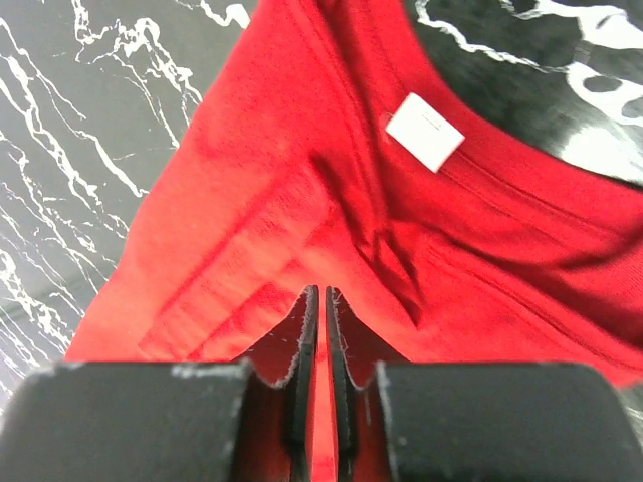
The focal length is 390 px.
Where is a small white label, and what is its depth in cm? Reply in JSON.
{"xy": [418, 128], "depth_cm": 16.1}
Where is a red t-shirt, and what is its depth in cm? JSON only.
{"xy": [503, 255], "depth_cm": 16.7}
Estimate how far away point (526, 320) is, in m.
0.168
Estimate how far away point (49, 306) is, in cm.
39.9
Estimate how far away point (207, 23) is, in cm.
19.8
